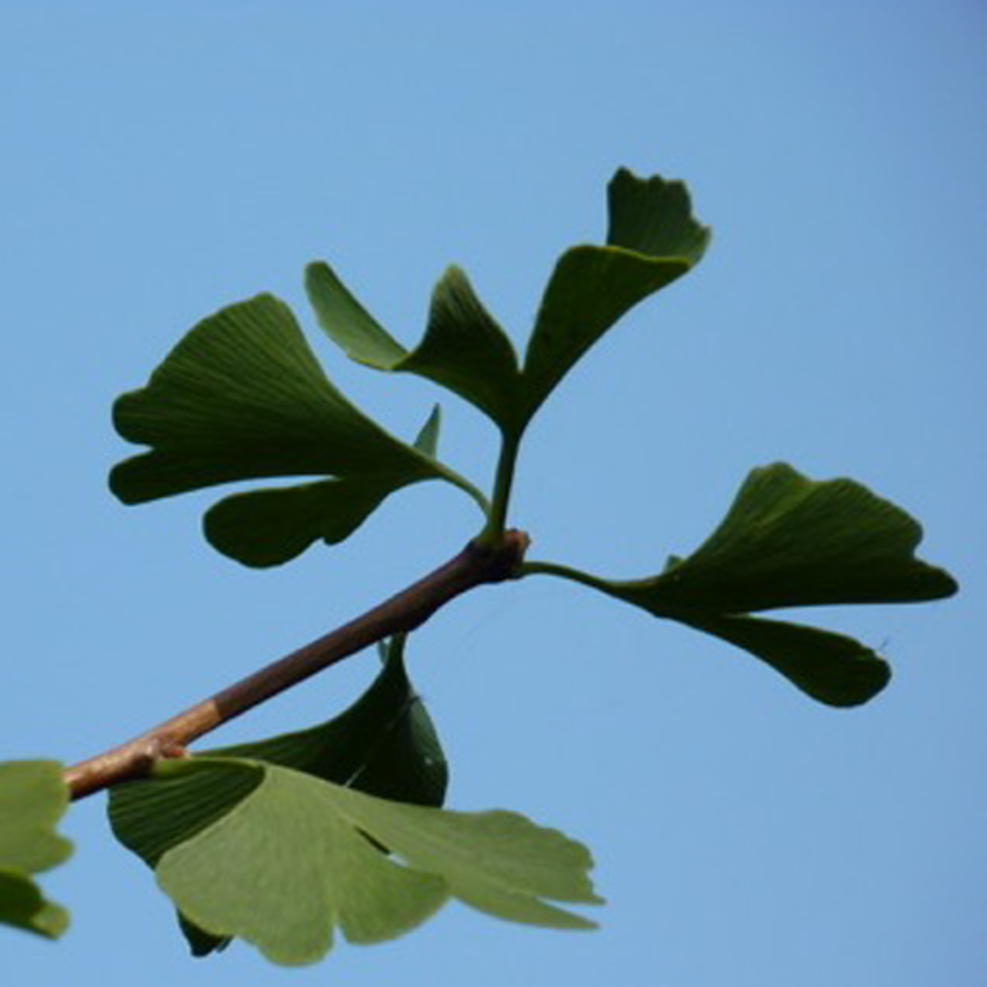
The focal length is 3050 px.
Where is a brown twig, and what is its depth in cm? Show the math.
Pixel: (305, 662)
Opposite edges: (70, 789), (525, 542)
Apparent size = √((525 − 70)² + (789 − 542)²) = 518 px
Physical size ≈ 8.5 cm
Depth = focal length × physical size / apparent size = 3050 × 8.5 / 518 = 50.0 cm
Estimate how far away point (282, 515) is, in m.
0.548
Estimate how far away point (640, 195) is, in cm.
52.0
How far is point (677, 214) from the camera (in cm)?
51.9
